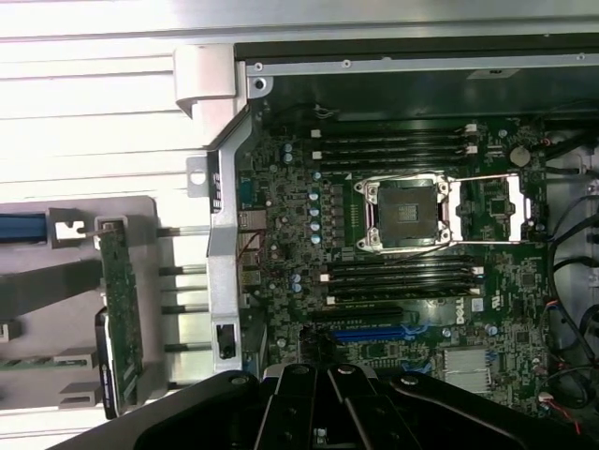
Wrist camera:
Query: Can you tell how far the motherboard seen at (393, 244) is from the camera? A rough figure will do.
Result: 36 cm
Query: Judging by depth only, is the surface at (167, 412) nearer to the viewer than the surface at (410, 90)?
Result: Yep
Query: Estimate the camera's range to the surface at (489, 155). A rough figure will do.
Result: 36 cm
